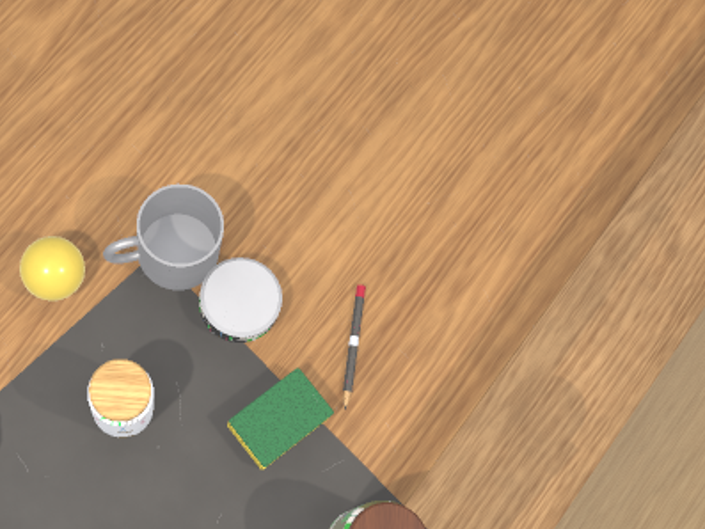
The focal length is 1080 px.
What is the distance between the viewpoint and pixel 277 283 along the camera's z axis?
1.121 meters

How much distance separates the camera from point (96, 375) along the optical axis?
98.6cm

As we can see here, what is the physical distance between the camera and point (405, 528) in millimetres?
980

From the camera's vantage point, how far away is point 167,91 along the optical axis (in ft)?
3.932

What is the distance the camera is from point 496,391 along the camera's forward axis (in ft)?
6.356

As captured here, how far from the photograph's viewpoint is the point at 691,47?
132.9 centimetres
